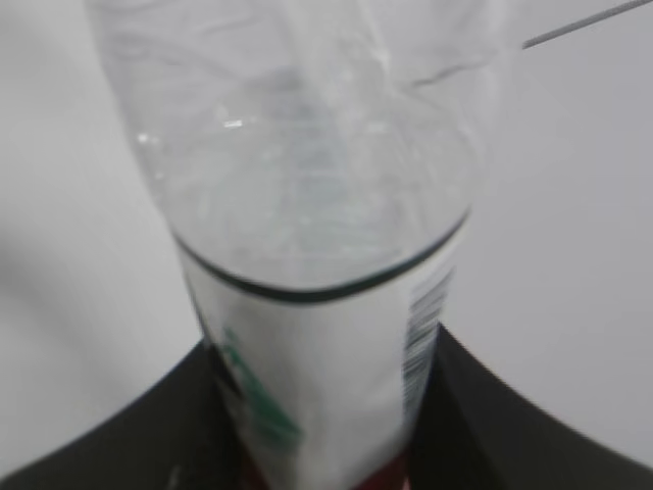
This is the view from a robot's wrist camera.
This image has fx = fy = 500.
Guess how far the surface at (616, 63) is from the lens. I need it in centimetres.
around 32.6cm
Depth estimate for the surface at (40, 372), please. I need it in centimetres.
around 16.5cm
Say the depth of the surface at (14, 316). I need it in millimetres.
around 163mm
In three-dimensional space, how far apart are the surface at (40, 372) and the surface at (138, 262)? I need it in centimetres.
around 7.0cm
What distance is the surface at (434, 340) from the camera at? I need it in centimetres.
around 9.7cm
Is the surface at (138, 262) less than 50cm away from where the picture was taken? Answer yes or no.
yes
